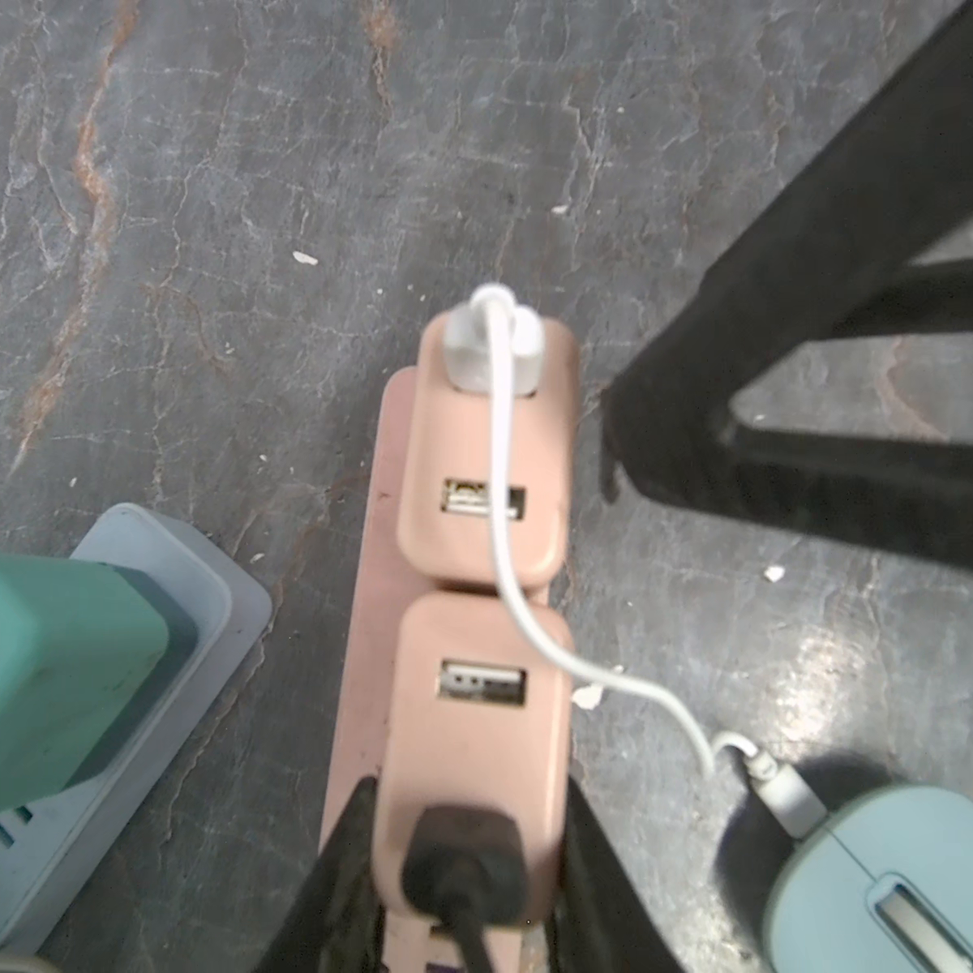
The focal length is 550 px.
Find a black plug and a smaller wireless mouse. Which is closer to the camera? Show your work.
Black plug: pixel (465, 866), depth ≈ 6.1 cm
Smaller wireless mouse: pixel (914, 886), depth ≈ 11.0 cm
Compare the depths: 6.1 < 11.0
Closer to the camera: black plug
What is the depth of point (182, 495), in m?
0.167
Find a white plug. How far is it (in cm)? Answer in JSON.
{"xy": [465, 342], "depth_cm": 7.4}
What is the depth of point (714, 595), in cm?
14.5
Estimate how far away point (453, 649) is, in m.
0.074
